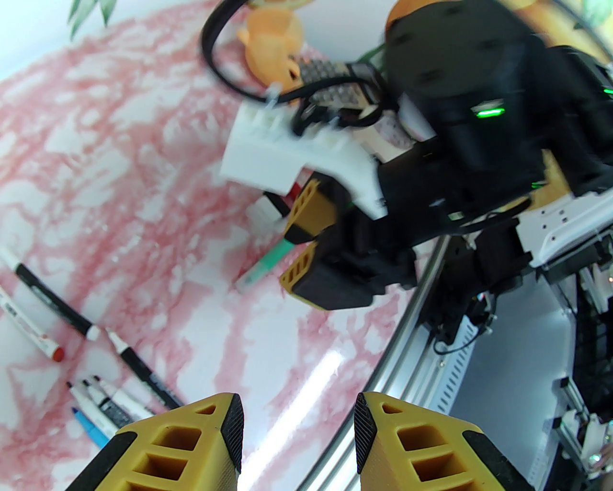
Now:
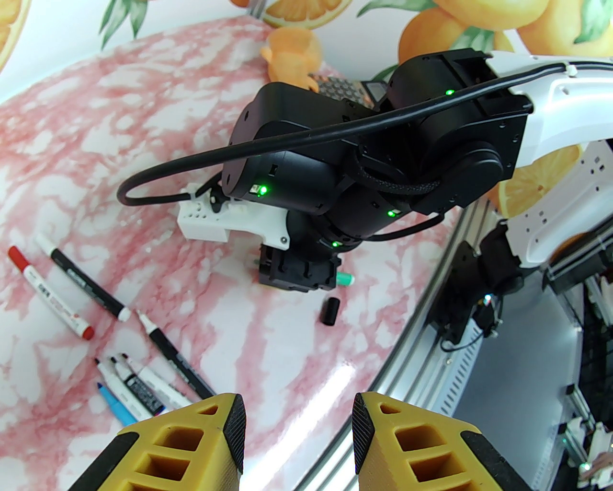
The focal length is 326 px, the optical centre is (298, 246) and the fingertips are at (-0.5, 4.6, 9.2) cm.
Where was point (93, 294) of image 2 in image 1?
[60, 312]
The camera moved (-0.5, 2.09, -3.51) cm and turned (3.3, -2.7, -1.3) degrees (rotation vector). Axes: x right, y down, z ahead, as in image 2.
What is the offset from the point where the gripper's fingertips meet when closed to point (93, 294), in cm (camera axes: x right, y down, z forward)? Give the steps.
In image 1: (60, 312)
Lens distortion: too large to triangulate
Depth by eye ≈ 26.4 cm
Right of the camera ≈ -19.9 cm
Down from the camera ≈ 4.7 cm
From the fingertips = (right, down, depth) - fingertips = (-19.9, 4.7, 26.4) - (-0.5, 4.6, 9.2) = (-19.4, 0.1, 17.2) cm
Between the fingers? no
